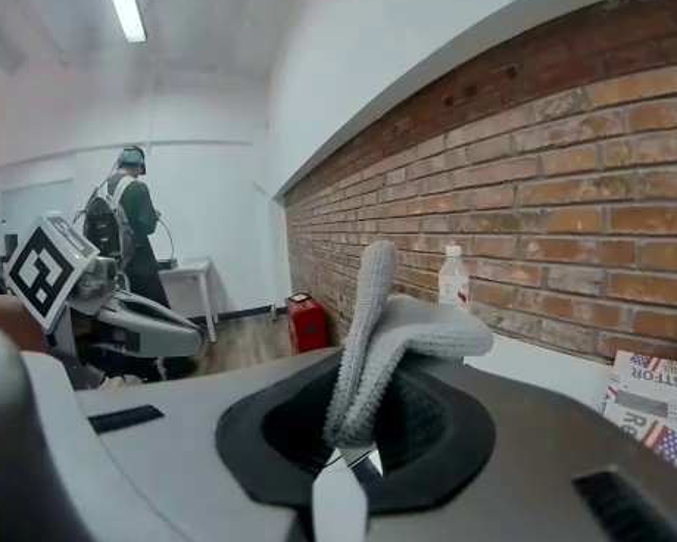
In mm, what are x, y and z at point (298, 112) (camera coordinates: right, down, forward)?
(-292, -1033, 1251)

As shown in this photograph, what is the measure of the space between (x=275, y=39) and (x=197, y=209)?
85.61 inches

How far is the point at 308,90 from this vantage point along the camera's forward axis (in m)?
1.05

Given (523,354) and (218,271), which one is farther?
(218,271)

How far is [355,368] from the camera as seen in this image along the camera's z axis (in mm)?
83

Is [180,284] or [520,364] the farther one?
[180,284]

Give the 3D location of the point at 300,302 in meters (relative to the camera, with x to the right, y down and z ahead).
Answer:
(-0.257, 0.219, 1.541)

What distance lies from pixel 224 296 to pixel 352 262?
2090 mm

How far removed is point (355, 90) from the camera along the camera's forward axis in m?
0.64

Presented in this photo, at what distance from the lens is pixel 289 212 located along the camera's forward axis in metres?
2.40

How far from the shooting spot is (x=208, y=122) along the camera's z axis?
84.36 inches

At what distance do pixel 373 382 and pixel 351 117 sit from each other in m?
0.85

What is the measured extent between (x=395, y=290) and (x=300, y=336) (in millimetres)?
831

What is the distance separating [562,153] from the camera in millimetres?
266

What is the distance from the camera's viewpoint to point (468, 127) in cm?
43.9

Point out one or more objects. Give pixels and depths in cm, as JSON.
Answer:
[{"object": "grey cloth", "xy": [398, 340], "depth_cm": 8.3}]

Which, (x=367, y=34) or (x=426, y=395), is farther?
(x=367, y=34)

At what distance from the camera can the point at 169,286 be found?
7.351ft
